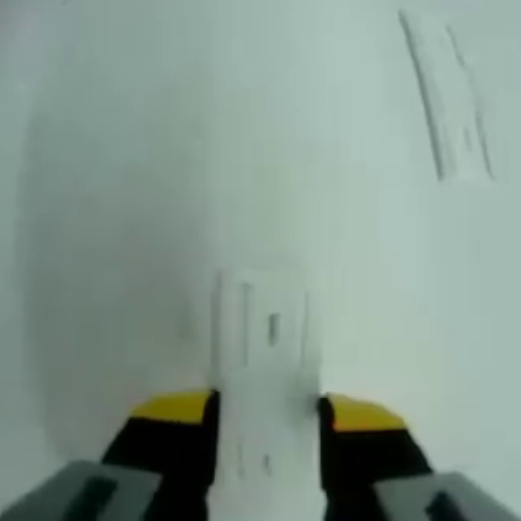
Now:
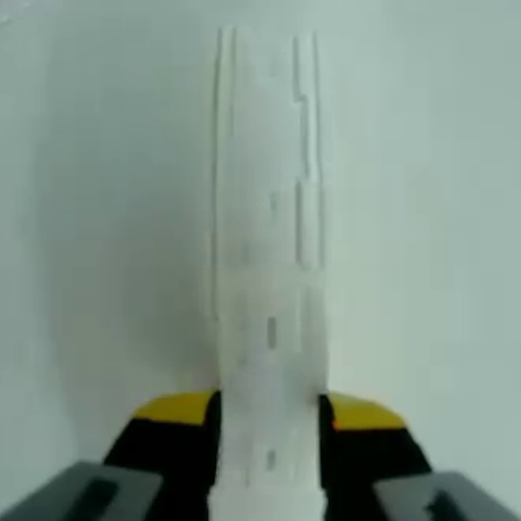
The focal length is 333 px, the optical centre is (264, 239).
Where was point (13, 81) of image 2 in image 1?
[209, 18]
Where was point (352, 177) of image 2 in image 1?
[499, 121]
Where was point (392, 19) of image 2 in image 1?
[491, 26]
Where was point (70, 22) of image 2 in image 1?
out of view
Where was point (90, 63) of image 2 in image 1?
[302, 18]
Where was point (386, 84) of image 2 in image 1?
[500, 66]
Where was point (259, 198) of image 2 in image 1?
[459, 126]
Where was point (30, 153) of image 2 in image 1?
[252, 77]
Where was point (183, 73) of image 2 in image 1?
[386, 39]
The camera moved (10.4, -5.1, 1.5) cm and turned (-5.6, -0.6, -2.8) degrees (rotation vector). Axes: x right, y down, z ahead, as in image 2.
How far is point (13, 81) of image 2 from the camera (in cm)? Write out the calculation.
Match in image 1: (209, 18)
Lens distortion: too large to triangulate
Depth ~ 11.7 cm
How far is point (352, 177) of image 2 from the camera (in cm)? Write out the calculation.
Match in image 1: (499, 121)
Lens distortion: too large to triangulate
Depth ~ 12.1 cm
